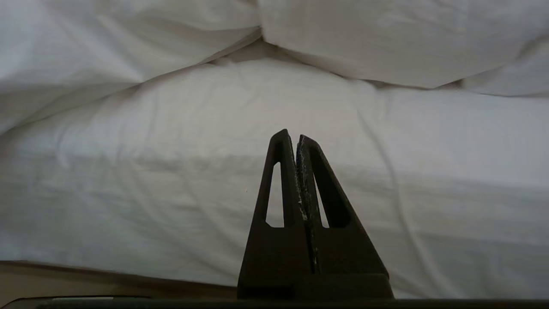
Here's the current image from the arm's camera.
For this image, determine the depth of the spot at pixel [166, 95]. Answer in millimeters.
298 mm.
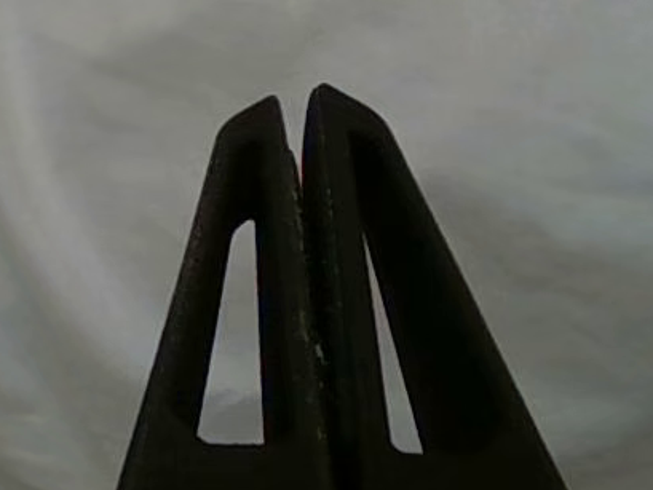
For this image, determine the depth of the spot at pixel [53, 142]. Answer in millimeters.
295 mm.
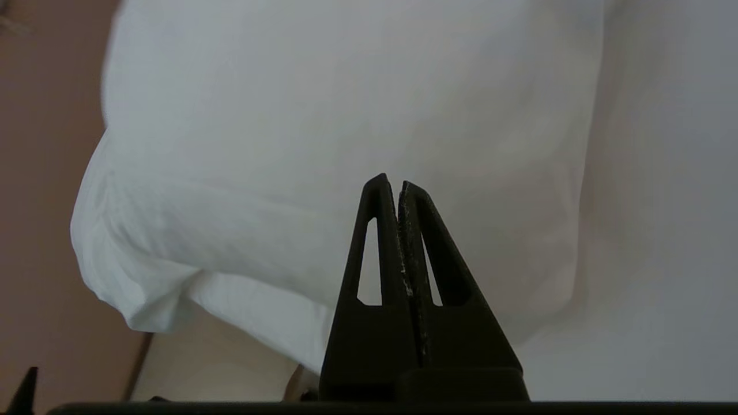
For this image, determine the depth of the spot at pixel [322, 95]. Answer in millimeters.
159 mm.
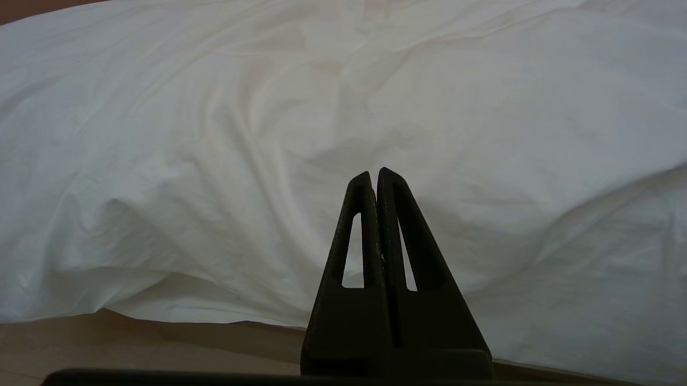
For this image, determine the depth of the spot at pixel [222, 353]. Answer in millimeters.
766 mm.
